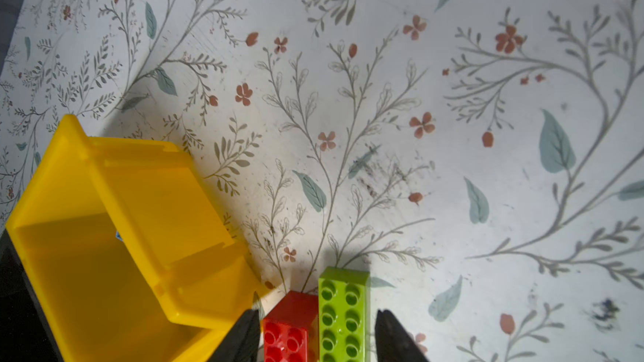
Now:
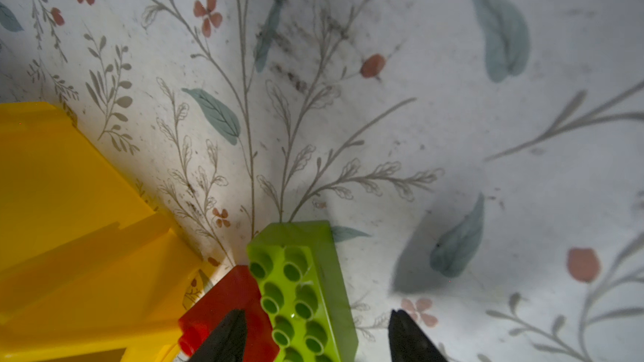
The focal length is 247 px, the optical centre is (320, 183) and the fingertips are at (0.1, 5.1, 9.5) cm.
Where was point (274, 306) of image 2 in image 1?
[330, 321]
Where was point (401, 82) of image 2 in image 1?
[429, 209]
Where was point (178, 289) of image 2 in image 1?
[248, 298]
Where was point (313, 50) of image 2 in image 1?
[385, 179]
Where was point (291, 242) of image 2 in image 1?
[351, 281]
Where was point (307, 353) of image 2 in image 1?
[342, 358]
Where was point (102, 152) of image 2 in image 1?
[204, 187]
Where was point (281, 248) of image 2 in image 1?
[344, 283]
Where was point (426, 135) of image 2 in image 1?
[437, 238]
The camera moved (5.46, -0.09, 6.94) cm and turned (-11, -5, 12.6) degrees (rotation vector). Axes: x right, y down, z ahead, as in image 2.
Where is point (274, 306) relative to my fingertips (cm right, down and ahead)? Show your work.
Match in image 1: (330, 321)
Lens distortion: small
Corrected for the turn = (330, 321) rotated by (11, 5, -12.6) degrees = (373, 258)
Parallax in x = 373 − 274 = 99 px
Pixels from centre = 373 − 320 = 53 px
Depth = (focal length × move right − pixels from centre × move ahead) / parallax = (247 × 5.46 − 53 × 6.94) / 99 = (1348.62 − 367.82) / 99 = 980.8 / 99 = 9.9 cm
Right of the camera ≈ -1.8 cm
Down from the camera ≈ 4.6 cm
Offset = (right, down, depth) − fingertips = (-1.8, 4.6, 9.9) − (0.1, 5.1, 9.5) = (-1.9, -0.5, 0.4) cm
Between the fingers? maybe
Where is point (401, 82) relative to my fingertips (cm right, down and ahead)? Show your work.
Match in image 1: (429, 209)
Lens distortion: small
Corrected for the turn = (429, 209) rotated by (11, 5, -12.6) degrees = (455, 134)
Parallax in x = 455 − 401 = 54 px
Pixels from centre = 455 − 320 = 135 px
Depth = (focal length × move right − pixels from centre × move ahead) / parallax = (247 × 5.46 − 135 × 6.94) / 54 = (1348.62 − 936.9) / 54 = 411.72 / 54 = 7.6 cm
Right of the camera ≈ 2.5 cm
Down from the camera ≈ -2.9 cm
Offset = (right, down, depth) − fingertips = (2.5, -2.9, 7.6) − (0.1, 5.1, 9.5) = (2.4, -8.0, -1.9) cm
Between the fingers? no
